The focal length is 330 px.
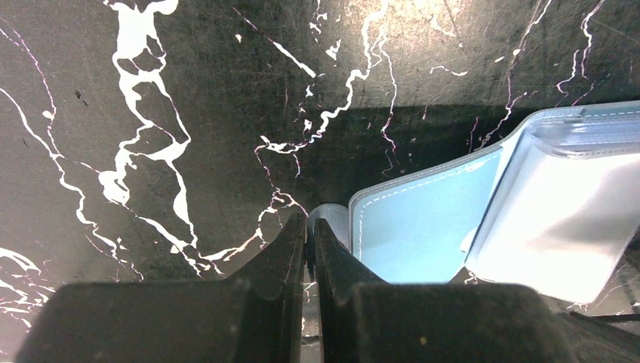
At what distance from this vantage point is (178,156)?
0.130 m

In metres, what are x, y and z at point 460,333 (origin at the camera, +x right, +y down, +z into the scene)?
(0.014, 0.014, 0.030)

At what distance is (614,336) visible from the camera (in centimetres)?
11.7

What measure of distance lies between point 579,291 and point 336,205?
0.463 ft

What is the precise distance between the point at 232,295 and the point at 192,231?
0.142 metres

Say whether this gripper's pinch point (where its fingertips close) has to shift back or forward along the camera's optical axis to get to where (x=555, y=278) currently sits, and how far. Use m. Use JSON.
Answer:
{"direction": "forward", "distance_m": 0.023}

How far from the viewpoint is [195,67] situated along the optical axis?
4.13 inches

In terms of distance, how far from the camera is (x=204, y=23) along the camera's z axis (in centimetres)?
9.6

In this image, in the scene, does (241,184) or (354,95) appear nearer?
(354,95)

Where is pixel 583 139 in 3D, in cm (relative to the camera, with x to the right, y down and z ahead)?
(10.2, -1.7, 12.1)

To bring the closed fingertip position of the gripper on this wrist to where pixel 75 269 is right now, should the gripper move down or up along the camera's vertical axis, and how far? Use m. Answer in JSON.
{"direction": "down", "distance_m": 0.031}

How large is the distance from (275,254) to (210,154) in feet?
0.180

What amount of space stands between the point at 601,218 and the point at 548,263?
0.035 meters

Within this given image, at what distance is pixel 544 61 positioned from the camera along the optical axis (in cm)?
11.0

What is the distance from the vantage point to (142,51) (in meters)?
0.100

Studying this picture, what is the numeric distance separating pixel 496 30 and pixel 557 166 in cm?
6.1

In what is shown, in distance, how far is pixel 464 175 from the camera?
12.3 cm

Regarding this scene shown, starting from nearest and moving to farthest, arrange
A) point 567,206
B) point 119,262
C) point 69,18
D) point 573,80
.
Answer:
point 69,18, point 573,80, point 567,206, point 119,262

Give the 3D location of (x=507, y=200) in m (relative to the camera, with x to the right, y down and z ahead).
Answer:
(0.087, 0.007, 0.145)

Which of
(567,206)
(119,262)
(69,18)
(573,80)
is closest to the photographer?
(69,18)

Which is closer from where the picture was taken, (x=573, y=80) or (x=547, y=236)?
(x=573, y=80)

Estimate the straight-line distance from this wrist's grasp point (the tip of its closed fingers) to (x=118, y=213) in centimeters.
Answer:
9.0

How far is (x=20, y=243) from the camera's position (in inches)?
6.46

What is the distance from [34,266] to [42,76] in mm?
130

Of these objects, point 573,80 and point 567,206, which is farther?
point 567,206

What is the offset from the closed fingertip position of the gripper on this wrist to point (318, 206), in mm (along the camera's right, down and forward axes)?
(4, -7, 7)

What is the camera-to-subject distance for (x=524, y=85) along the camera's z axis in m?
0.116
